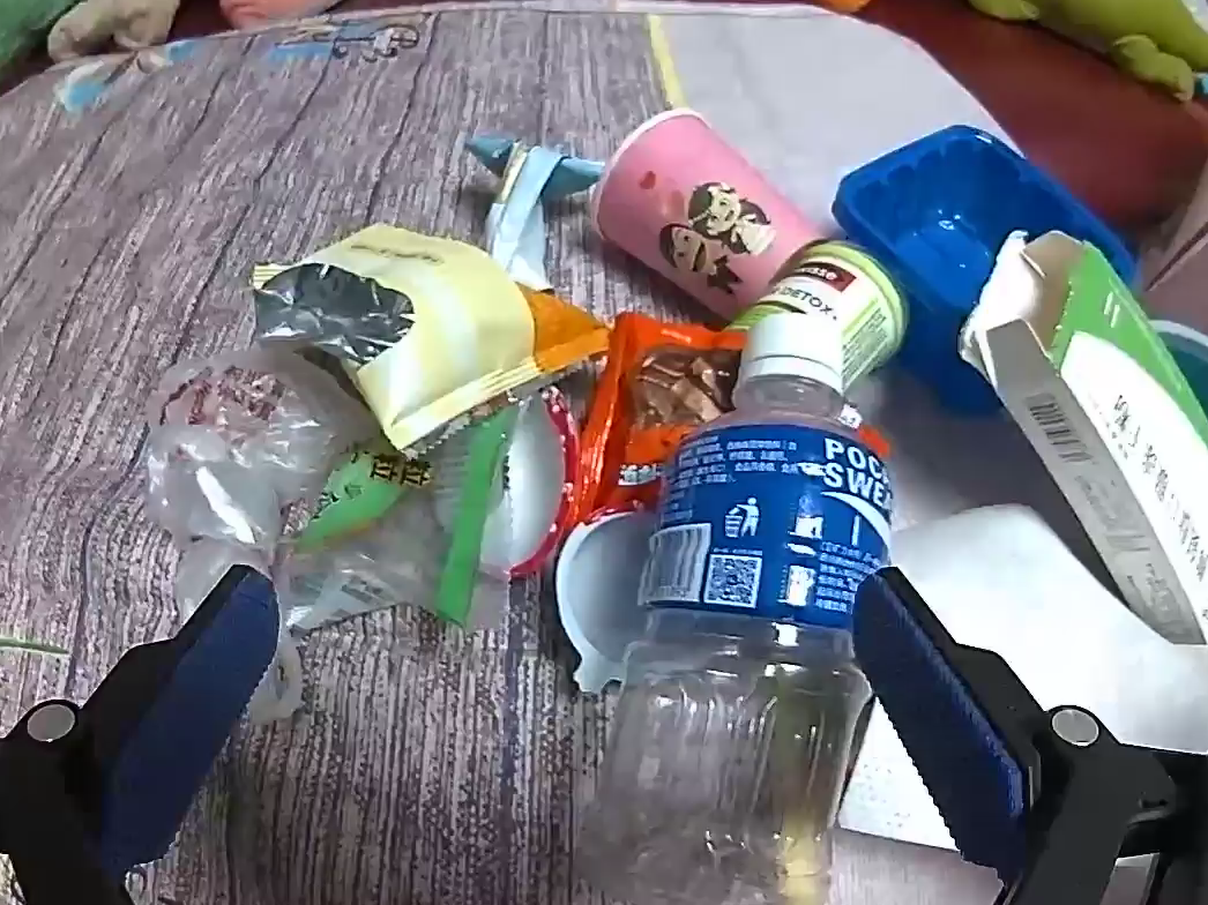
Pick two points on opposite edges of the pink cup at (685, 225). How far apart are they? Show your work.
True size ≈ 6.0 cm
Edges: (648, 264), (747, 162)
Size in pixels = √((747 − 648)² + (264 − 162)²) = 142 px
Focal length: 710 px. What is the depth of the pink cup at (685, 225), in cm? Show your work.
Depth = focal length × true size ÷ size in pixels = 710 × 6.0 ÷ 142 = 30.0 cm
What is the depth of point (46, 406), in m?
0.270
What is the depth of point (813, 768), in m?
0.131
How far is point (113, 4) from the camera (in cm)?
60.2
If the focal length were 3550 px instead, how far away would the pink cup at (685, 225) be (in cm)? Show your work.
Depth = focal length × true size ÷ size in pixels = 3550 × 6.0 ÷ 142 = 150.0 cm
